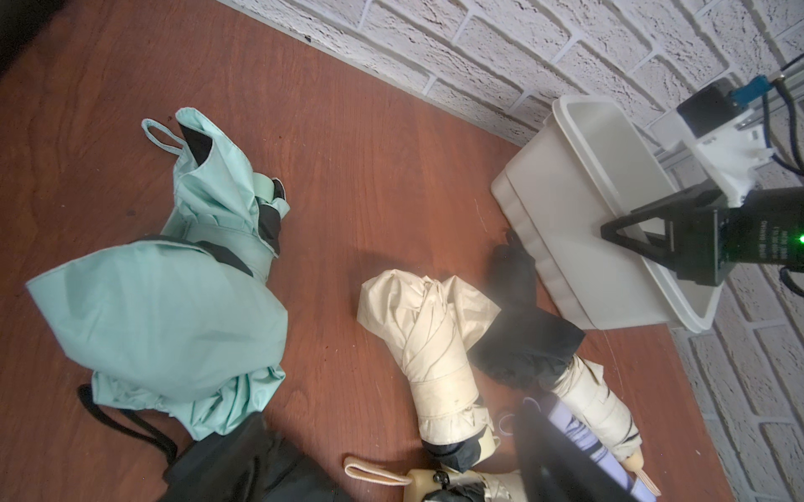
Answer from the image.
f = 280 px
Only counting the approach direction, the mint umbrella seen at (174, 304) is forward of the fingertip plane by 55 millimetres.
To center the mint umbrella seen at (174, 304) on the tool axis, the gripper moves 112 millimetres to the left and 5 millimetres up.
